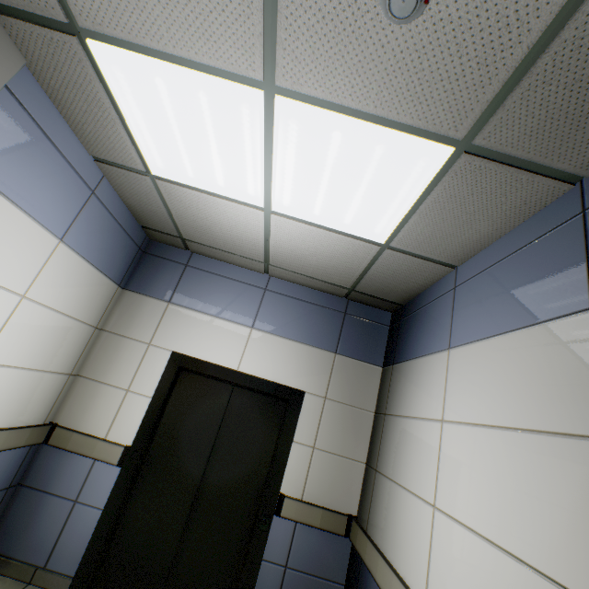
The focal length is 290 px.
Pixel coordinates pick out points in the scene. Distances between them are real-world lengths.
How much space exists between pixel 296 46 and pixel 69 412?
3.57 meters

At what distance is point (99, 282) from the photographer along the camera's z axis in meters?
2.96

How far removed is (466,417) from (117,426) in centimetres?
306

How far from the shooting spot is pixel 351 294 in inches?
136

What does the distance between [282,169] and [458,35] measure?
3.60 ft

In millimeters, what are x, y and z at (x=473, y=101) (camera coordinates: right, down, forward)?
(765, -823, 1258)

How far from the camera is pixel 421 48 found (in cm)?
114

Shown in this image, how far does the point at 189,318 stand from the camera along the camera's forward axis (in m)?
3.34

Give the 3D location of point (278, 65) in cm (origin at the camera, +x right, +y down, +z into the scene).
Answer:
(-7, -105, 135)

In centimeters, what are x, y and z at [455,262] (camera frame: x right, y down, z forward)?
(127, -25, 232)

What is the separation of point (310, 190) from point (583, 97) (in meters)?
1.35

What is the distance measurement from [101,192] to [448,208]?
111 inches

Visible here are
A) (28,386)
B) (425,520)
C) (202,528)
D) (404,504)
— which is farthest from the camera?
(202,528)

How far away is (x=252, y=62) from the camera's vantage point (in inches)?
53.7

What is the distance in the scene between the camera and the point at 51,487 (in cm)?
270

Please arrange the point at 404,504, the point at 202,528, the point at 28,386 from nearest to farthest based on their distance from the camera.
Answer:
the point at 404,504 → the point at 28,386 → the point at 202,528

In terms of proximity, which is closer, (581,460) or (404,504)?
(581,460)

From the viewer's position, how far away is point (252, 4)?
1.16 metres

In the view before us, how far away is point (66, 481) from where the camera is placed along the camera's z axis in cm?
272

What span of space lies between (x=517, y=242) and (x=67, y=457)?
4.08m

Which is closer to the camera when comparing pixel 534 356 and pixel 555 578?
pixel 555 578

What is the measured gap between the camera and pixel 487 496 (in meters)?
1.44

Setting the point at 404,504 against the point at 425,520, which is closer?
the point at 425,520
